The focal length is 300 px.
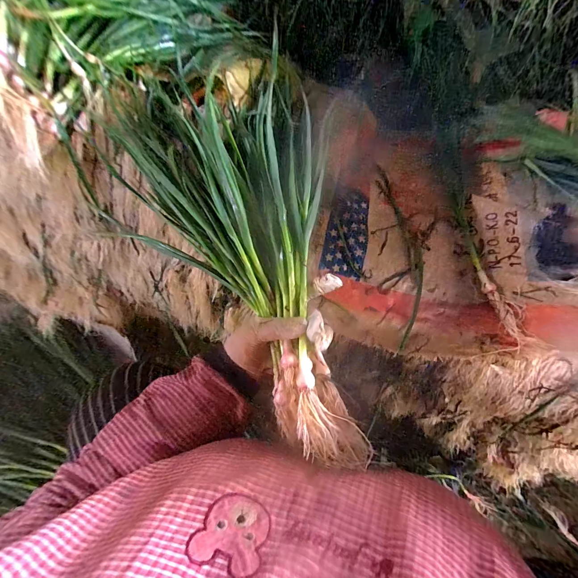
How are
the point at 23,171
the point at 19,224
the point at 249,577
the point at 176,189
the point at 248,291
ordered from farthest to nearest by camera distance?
1. the point at 19,224
2. the point at 23,171
3. the point at 176,189
4. the point at 248,291
5. the point at 249,577

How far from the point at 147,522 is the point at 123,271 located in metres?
0.61

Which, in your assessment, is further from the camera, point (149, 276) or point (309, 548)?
point (149, 276)

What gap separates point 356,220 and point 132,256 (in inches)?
18.44

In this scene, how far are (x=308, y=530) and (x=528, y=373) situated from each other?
41.6cm

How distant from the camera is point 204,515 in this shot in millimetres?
216

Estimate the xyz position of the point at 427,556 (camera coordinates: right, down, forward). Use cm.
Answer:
(9.1, 17.6, 19.9)

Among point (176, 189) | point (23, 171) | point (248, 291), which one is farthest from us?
point (23, 171)

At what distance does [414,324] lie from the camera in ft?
1.57

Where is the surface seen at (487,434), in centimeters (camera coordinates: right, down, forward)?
(42.8, 31.5, 65.1)

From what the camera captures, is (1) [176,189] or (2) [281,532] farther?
(1) [176,189]

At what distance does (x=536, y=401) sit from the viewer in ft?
1.52

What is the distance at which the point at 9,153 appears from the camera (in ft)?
1.40

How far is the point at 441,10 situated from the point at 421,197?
395mm

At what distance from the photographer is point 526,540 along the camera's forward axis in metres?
0.68

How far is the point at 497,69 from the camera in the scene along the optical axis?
616mm

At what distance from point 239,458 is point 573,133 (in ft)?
2.42

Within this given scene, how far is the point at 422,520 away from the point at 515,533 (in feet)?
2.38

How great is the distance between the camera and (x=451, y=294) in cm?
48.1

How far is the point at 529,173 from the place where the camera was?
52.4cm

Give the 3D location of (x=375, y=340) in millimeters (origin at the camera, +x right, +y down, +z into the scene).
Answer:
(138, 82, 482)

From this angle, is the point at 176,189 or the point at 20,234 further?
the point at 20,234

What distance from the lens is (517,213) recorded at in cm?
50.0
